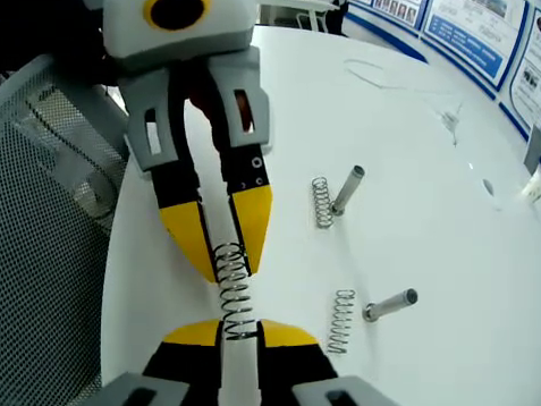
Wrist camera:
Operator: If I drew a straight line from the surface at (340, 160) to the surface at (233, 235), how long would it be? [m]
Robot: 0.160 meters
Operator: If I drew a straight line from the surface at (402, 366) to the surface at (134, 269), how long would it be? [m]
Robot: 0.251 meters
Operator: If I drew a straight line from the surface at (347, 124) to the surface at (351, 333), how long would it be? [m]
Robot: 0.277 meters
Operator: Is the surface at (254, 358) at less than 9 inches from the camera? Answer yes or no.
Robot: Yes
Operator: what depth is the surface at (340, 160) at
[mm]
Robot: 278 millimeters
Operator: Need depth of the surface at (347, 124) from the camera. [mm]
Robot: 328 millimeters
